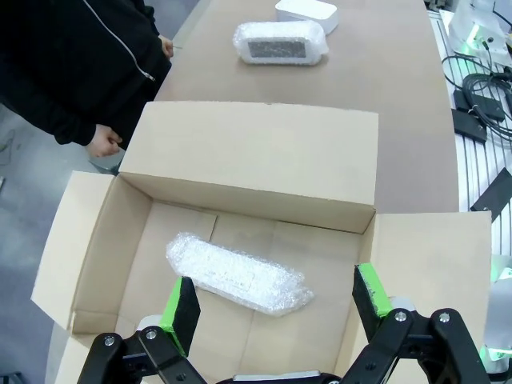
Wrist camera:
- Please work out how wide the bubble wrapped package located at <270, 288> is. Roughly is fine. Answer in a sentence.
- The bubble wrapped package located at <270, 288> is roughly 6 cm across.
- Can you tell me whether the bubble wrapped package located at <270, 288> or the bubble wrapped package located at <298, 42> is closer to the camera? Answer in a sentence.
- Of the bubble wrapped package located at <270, 288> and the bubble wrapped package located at <298, 42>, nearest the camera position is the bubble wrapped package located at <270, 288>.
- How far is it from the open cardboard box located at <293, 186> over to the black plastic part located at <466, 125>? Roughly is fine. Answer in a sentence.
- The real-world distance between the open cardboard box located at <293, 186> and the black plastic part located at <466, 125> is approximately 53 cm.
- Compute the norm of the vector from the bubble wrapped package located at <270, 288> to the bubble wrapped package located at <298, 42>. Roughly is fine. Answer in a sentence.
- A straight line from the bubble wrapped package located at <270, 288> to the bubble wrapped package located at <298, 42> would be 42 cm long.
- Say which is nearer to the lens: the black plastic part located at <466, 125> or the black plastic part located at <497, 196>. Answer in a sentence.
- Checking the black plastic part located at <466, 125> against the black plastic part located at <497, 196>, the one with less depth is the black plastic part located at <497, 196>.
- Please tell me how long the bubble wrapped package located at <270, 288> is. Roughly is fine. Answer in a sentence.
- Along its longest axis, the bubble wrapped package located at <270, 288> measures 19 cm.
